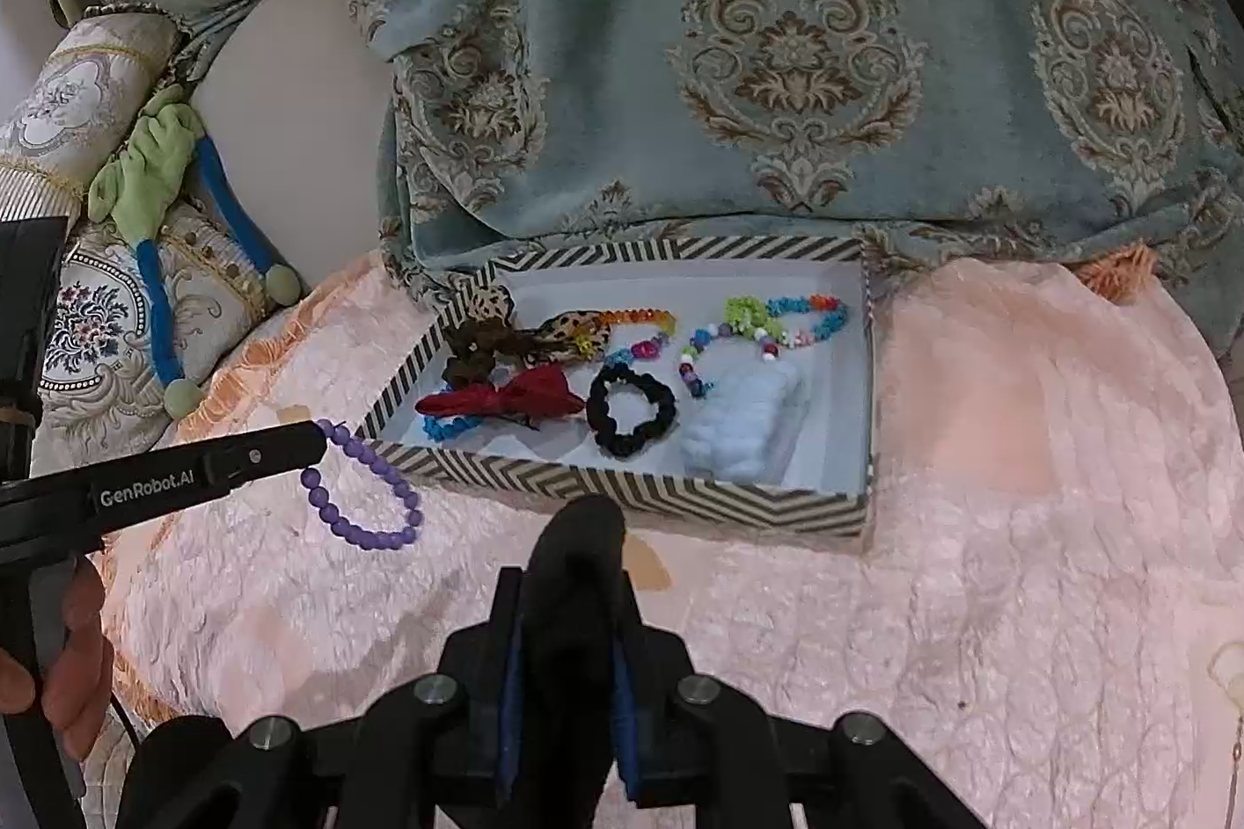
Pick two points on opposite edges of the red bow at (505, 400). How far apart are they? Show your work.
Real size ≈ 8.9 cm
Edge pixels: (434, 416), (567, 387)
Apparent size = sqrt((567 - 434)^2 + (416 - 387)^2) = 136 px
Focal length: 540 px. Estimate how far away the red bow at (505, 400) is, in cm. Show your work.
Distance from the camera = focal length * real size / apparent size = 540 * 8.9 / 136 = 35.3 cm
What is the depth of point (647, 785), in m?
0.065
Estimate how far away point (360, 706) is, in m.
0.252
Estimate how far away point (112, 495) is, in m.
0.102
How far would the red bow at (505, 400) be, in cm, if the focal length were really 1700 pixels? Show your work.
Distance from the camera = focal length * real size / apparent size = 1700 * 8.9 / 136 = 111.2 cm
